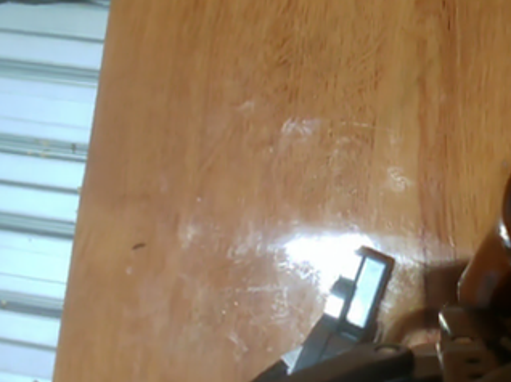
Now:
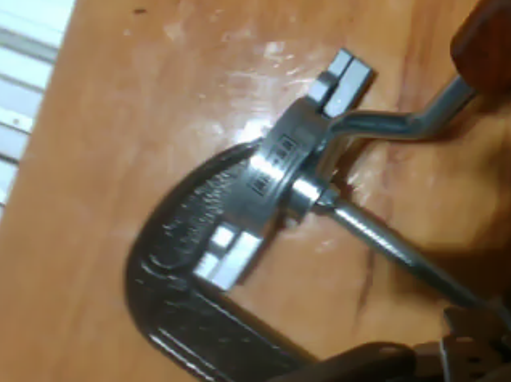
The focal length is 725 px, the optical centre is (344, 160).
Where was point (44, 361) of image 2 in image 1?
out of view
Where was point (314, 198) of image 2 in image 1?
out of view
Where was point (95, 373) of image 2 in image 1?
out of view
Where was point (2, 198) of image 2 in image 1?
out of view
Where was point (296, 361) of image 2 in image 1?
out of view
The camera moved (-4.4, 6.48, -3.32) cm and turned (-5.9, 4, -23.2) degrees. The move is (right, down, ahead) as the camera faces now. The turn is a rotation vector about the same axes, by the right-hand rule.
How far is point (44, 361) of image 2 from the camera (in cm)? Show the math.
Same point in image 1: out of view, so can't triangulate
Depth by eye ≈ 43.5 cm
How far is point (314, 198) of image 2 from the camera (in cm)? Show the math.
Same point in image 1: out of view, so can't triangulate
Depth by eye ≈ 37.4 cm
